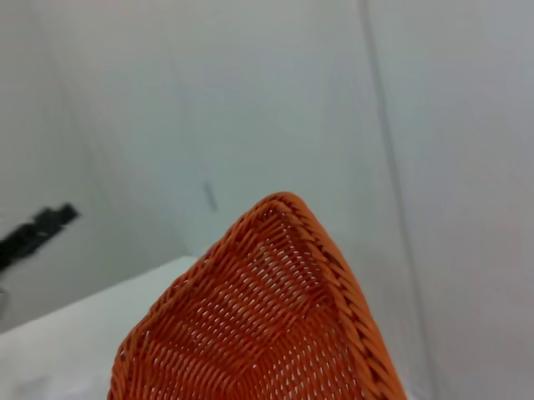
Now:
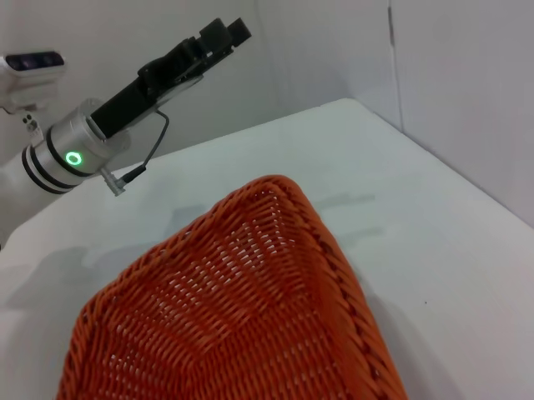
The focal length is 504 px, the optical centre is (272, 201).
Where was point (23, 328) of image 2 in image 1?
out of view
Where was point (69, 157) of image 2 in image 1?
out of view
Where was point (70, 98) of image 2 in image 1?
out of view
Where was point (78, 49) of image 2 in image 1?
out of view
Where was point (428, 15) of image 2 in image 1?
[233, 182]
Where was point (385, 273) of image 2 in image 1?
out of view
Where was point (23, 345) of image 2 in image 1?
out of view
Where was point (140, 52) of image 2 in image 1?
out of view
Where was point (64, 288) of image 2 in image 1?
out of view
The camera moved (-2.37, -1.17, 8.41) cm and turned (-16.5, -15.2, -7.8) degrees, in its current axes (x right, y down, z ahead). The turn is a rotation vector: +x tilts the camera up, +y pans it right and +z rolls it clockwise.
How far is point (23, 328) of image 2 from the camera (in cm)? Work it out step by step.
Same point in image 1: out of view, so can't triangulate
Depth: about 53.4 cm
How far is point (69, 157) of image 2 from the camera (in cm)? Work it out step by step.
Same point in image 1: out of view, so can't triangulate
Depth: about 45.2 cm
